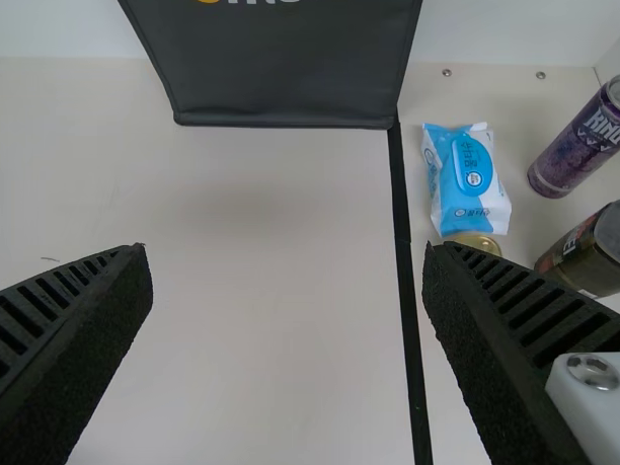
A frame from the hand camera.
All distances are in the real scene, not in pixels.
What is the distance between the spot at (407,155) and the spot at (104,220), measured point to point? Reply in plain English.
Around 15.4 inches, point to point.
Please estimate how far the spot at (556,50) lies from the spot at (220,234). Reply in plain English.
Somewhere around 21.6 inches.
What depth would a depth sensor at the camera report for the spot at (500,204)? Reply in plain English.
About 17.4 inches from the camera.
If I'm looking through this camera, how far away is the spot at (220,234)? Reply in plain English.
About 18.7 inches from the camera.
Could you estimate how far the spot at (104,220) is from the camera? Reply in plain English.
Roughly 19.0 inches from the viewpoint.
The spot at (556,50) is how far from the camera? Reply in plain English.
It's roughly 22.5 inches from the lens.
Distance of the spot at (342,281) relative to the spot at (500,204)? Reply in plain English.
It comes to 7.8 inches.
